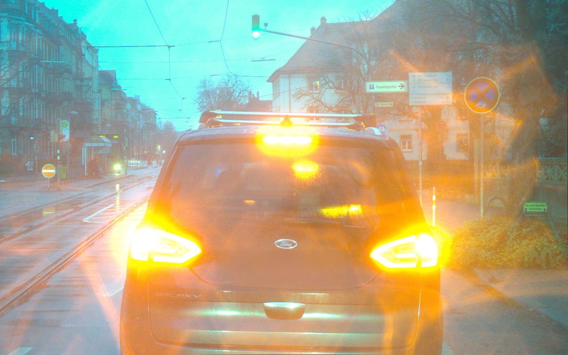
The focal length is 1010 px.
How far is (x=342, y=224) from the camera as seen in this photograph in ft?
17.0

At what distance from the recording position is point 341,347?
511 cm

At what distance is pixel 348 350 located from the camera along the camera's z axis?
16.8 ft

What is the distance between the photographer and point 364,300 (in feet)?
16.9

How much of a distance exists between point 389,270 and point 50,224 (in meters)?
43.0

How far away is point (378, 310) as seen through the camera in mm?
5163

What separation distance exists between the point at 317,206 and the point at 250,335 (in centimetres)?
74

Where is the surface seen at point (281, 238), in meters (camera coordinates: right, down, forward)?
(0.00, 0.33, 5.18)

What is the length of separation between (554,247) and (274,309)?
9.93m

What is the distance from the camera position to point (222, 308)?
516cm

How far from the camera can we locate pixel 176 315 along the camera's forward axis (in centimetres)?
514

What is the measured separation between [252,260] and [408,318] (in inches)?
33.5

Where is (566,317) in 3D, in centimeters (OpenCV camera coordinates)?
(295, 148, 1054)

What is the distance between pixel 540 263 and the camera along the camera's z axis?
14063 mm

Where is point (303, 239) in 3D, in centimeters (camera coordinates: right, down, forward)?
(11, 33, 517)

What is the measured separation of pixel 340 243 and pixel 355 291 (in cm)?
25

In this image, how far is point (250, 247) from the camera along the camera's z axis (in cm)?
521

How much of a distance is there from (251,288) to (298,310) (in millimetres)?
260
